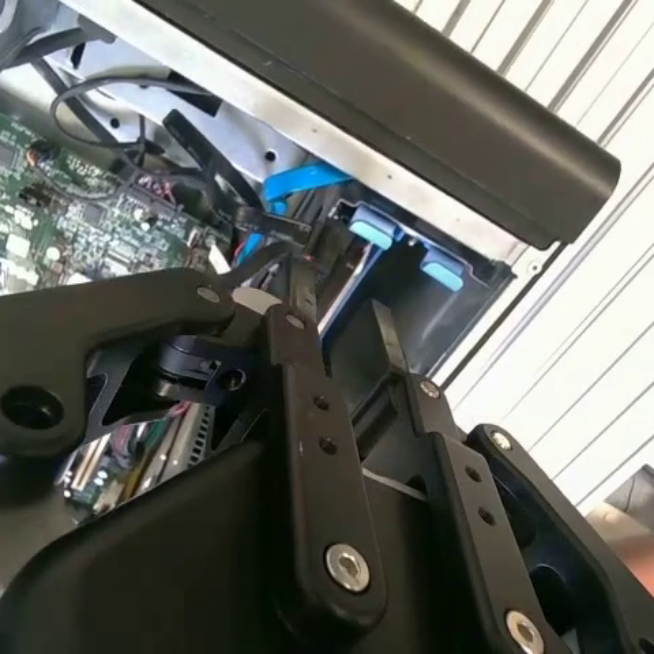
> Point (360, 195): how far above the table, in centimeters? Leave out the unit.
15.1
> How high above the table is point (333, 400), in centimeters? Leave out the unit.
26.5
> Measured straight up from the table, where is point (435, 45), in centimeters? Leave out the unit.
16.1
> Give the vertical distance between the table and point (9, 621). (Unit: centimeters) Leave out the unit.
31.2
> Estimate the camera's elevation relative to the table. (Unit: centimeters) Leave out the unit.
34.3
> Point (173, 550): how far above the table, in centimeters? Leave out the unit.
30.0
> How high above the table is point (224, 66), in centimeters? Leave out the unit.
16.6
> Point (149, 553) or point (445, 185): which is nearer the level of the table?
point (445, 185)
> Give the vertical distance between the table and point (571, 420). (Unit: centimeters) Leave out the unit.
0.0
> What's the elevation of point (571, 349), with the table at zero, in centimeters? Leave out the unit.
0.0
